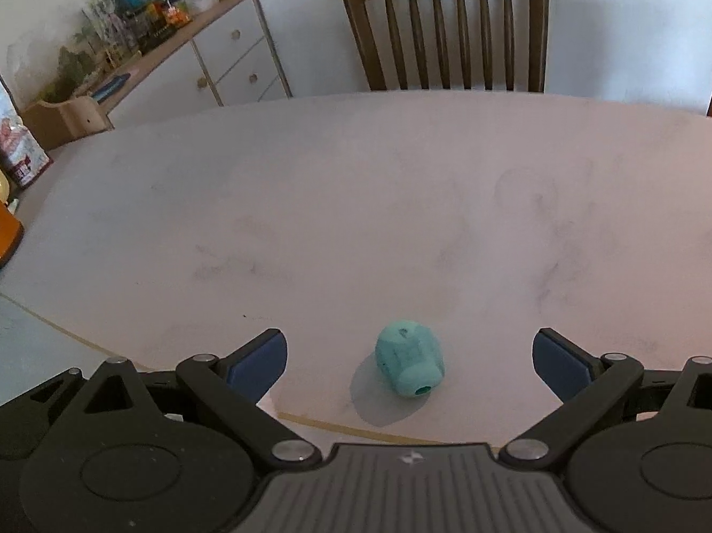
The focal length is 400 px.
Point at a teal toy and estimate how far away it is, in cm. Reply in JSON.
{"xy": [410, 366], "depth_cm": 17.7}
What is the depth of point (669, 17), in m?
0.748
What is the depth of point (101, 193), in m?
0.372
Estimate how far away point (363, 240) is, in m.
0.257
